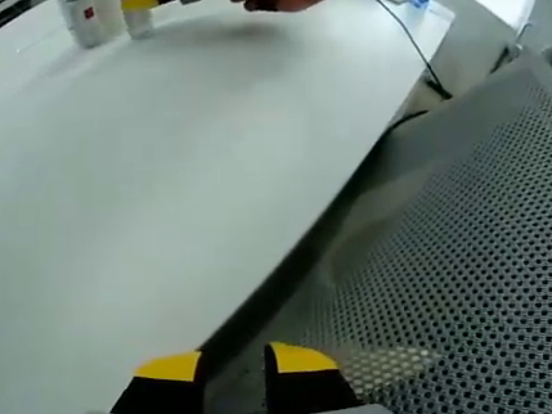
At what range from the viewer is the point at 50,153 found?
0.17 m

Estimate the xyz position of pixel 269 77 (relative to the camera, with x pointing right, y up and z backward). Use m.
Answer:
(-0.002, 0.123, -0.241)

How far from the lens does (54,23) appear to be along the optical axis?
332mm

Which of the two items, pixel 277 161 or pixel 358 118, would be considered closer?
pixel 277 161

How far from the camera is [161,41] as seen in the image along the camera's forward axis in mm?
267

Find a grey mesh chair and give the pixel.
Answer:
(494, 301)

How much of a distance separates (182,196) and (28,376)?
0.16 metres

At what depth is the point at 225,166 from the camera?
0.590 feet

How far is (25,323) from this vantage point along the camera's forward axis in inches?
4.00

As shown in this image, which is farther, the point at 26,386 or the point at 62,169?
the point at 62,169

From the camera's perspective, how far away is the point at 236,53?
0.858 ft

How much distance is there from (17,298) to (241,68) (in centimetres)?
27.3

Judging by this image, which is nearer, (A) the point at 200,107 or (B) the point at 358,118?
(A) the point at 200,107

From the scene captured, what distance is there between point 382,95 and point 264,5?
0.18 m

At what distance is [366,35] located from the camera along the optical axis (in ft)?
1.16

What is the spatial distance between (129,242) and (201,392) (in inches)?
3.96

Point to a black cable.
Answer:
(408, 34)

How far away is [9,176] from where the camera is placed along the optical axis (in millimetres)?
149

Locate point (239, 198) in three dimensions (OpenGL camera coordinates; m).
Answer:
(-0.022, 0.005, -0.169)
